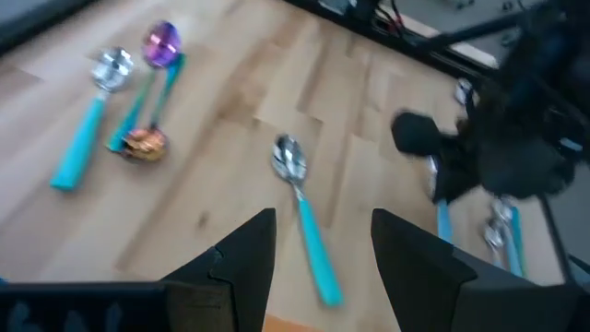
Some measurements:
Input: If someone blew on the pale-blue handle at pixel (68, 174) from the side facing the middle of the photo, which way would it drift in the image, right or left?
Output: left
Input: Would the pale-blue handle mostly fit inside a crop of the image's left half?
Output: yes
